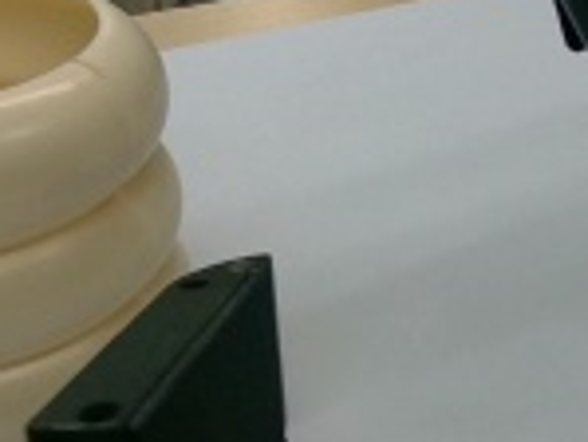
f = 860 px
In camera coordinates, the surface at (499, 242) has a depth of 314 mm.
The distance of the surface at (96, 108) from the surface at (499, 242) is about 164 mm.
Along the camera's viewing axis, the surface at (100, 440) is 74 mm out.
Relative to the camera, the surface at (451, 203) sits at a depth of 336 mm.
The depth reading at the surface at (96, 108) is 204 mm.
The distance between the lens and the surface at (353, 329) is 279 mm.
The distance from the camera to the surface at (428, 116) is 395 mm.
